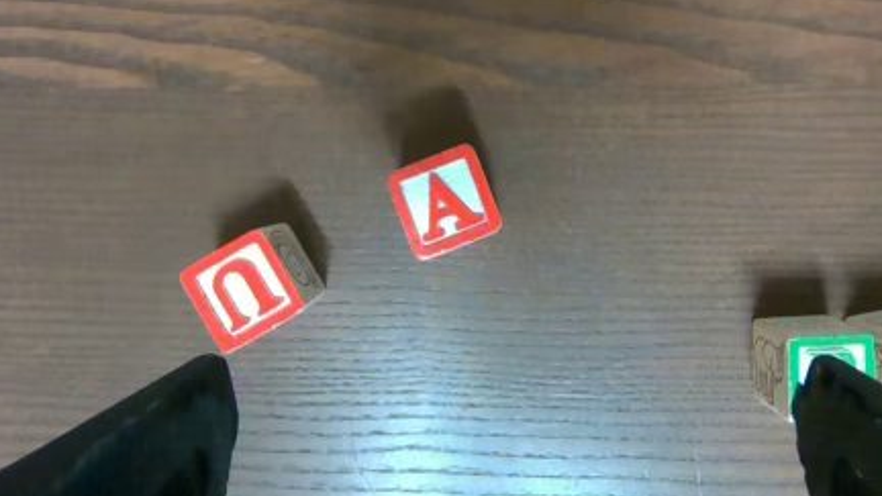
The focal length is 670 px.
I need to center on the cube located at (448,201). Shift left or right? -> Left.
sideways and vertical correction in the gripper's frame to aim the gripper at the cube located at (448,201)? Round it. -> 2 centimetres to the left, 3 centimetres down.
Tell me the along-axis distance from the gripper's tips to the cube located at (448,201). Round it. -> About 11 centimetres.
